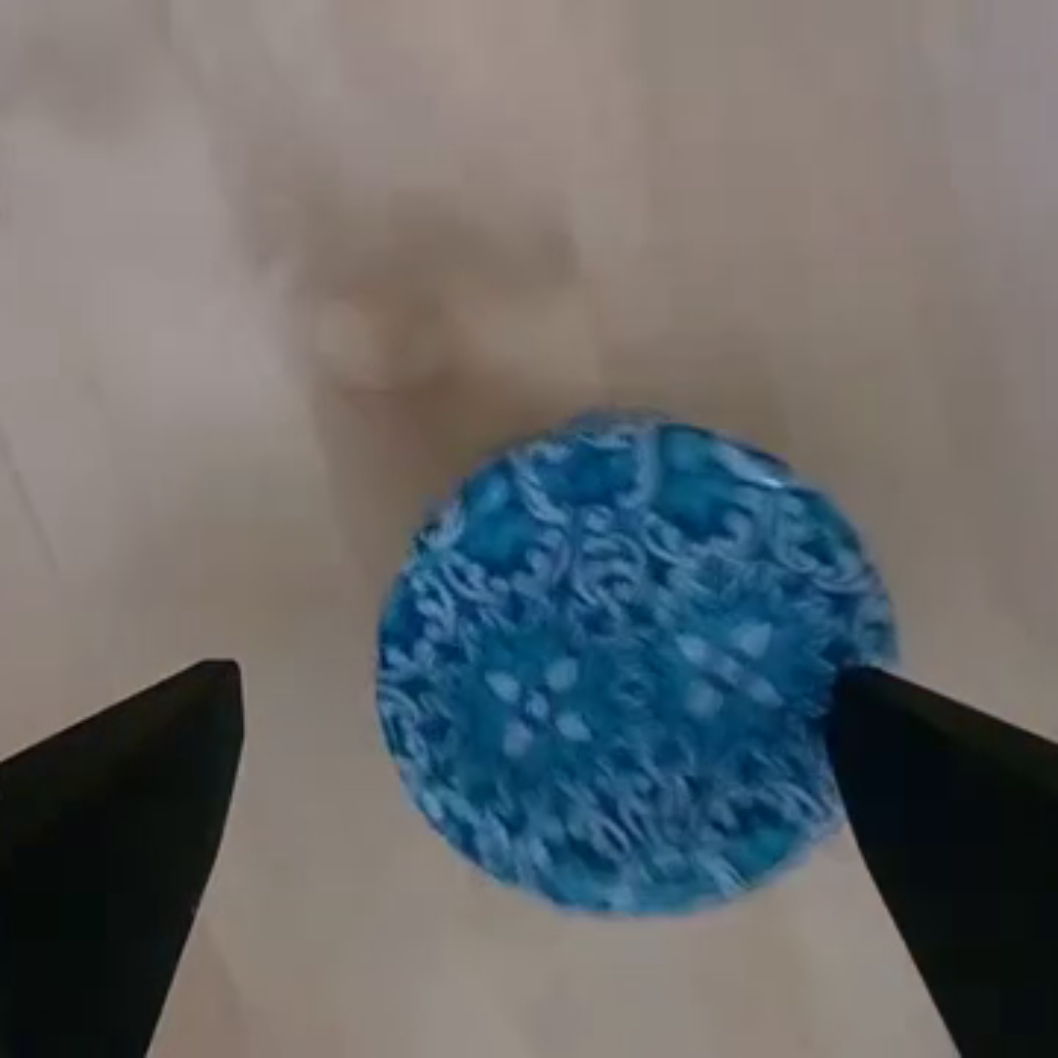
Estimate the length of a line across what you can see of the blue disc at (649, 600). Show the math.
True span ≈ 6.2 cm
Edges: (551, 900), (705, 430)
Apparent span = sqrt((705 - 551)^2 + (900 - 430)^2) = 495 px
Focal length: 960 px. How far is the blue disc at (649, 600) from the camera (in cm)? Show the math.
Depth = focal length * true span / apparent span = 960 * 6.2 / 495 = 12.0 cm
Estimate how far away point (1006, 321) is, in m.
0.14
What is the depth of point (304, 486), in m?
0.15
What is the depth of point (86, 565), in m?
0.16
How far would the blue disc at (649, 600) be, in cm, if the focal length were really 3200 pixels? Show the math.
Depth = focal length * true span / apparent span = 3200 * 6.2 / 495 = 40.1 cm
